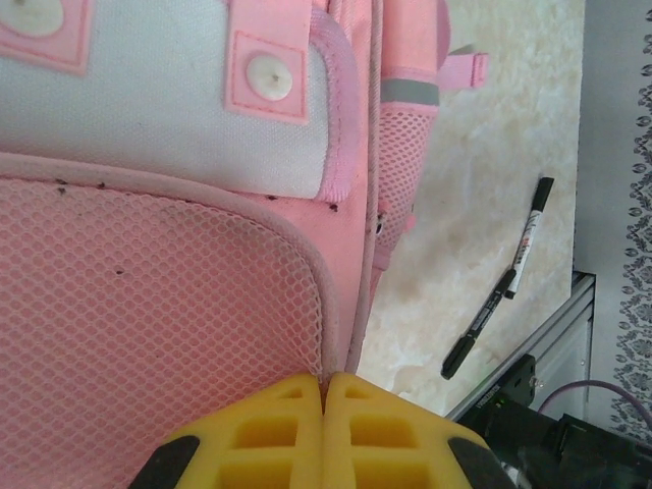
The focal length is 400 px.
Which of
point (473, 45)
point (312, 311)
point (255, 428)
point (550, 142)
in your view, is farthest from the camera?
point (550, 142)

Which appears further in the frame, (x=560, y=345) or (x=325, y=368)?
(x=560, y=345)

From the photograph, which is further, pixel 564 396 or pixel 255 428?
pixel 564 396

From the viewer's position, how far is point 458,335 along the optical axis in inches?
14.90

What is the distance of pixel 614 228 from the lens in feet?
1.835

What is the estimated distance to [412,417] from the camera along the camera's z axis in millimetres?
71

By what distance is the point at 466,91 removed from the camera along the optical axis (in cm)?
32.7

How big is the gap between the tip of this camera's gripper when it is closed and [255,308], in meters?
0.026

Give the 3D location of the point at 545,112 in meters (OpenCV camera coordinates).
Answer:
(0.241, -0.144, 0.422)

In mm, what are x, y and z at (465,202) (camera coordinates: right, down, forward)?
(128, -40, 350)

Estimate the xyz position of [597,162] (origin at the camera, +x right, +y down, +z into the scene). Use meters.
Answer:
(0.384, -0.118, 0.548)

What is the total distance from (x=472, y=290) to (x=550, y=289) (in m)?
0.194

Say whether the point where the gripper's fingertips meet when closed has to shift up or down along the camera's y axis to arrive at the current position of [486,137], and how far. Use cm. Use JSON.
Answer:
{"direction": "up", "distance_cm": 13.3}

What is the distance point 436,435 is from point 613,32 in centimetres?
62.3

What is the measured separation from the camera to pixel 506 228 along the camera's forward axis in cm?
40.5

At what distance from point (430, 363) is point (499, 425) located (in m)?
0.125

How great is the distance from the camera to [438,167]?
1.046ft

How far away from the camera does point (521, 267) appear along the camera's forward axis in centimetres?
42.1

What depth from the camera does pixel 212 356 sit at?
97 mm

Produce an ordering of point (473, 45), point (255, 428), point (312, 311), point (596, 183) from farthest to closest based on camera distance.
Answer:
point (596, 183), point (473, 45), point (312, 311), point (255, 428)

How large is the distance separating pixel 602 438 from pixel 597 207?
354mm

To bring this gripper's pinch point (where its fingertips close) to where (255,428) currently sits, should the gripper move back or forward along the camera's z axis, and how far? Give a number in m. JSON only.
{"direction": "back", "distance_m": 0.021}

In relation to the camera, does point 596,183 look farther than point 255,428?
Yes

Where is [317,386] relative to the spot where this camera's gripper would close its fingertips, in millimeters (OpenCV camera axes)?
(-1, -5, -10)

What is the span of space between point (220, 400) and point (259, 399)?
0.026 m

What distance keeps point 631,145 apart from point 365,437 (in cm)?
61.6

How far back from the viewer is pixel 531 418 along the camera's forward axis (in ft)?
1.294
